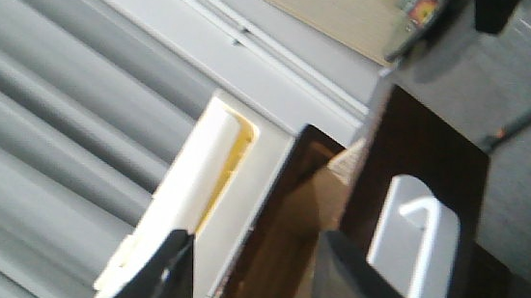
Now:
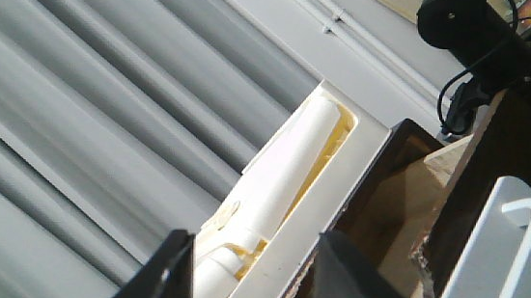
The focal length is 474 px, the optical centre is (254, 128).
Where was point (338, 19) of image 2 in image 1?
[245, 30]
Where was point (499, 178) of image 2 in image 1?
[394, 178]
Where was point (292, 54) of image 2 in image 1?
[201, 68]
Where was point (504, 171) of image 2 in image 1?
[398, 170]
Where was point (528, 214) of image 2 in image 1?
[425, 215]
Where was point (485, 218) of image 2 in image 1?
[385, 222]
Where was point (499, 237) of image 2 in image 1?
[401, 241]
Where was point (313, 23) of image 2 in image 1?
[220, 35]
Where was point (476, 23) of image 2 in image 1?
moved
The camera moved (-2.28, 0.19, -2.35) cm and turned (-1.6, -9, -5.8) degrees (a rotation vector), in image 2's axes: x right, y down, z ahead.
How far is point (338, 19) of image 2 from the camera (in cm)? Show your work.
Match in image 1: (245, 30)
Lens distortion: small
Without the rotation = (245, 30) rotated by (1.6, 9, 5.8) degrees = (331, 18)
Parallax in x = 331 - 338 = -7 px, too small to triangulate
Estimated depth ≈ 124.1 cm
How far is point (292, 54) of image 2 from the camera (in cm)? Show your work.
Match in image 1: (201, 68)
Lens distortion: small
Without the rotation = (201, 68) rotated by (1.6, 9, 5.8) degrees = (283, 53)
Parallax in x = 283 - 292 = -9 px, too small to triangulate
Estimated depth ≈ 118.1 cm
